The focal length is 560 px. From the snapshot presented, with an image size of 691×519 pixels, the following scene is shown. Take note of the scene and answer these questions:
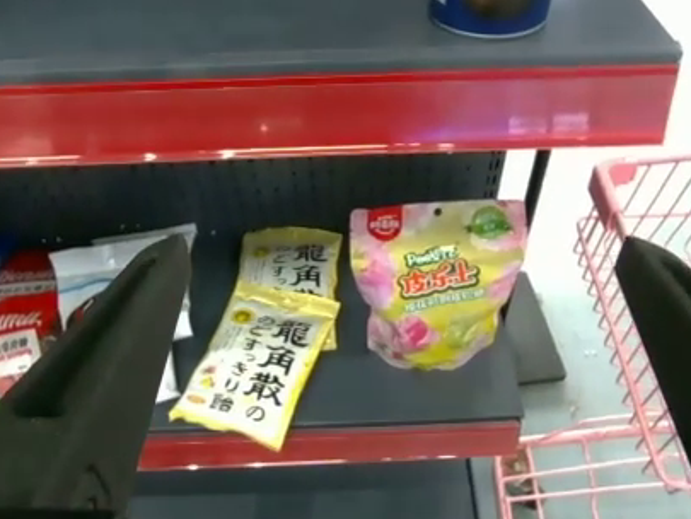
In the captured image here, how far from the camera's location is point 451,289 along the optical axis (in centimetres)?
56.4

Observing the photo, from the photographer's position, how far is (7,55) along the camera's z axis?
0.29 meters

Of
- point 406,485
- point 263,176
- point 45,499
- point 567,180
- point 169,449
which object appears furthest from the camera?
point 567,180

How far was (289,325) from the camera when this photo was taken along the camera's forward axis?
2.154 feet

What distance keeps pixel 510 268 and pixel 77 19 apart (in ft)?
1.37

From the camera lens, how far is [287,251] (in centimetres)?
71.1

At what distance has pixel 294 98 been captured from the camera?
0.908 ft

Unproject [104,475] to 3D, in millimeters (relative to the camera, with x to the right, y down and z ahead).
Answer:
(-36, 32, 82)

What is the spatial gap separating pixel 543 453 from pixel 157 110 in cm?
101.3

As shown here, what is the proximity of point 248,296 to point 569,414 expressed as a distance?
797mm

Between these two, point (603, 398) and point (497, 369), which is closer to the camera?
point (497, 369)

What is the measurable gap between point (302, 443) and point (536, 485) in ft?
1.82

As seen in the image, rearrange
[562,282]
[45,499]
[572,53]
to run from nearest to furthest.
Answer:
[45,499] → [572,53] → [562,282]

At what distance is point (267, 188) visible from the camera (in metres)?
0.73

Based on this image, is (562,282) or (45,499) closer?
(45,499)

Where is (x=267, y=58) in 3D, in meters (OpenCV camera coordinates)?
(-0.038, -0.098, 0.276)

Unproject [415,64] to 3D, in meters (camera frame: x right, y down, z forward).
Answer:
(0.034, -0.096, 0.276)

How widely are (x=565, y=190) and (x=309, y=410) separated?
120.2 cm

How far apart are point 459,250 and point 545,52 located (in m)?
0.28

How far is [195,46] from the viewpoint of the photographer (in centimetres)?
28.7

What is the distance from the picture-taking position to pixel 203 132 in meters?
0.28

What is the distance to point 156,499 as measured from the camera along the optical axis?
940 mm
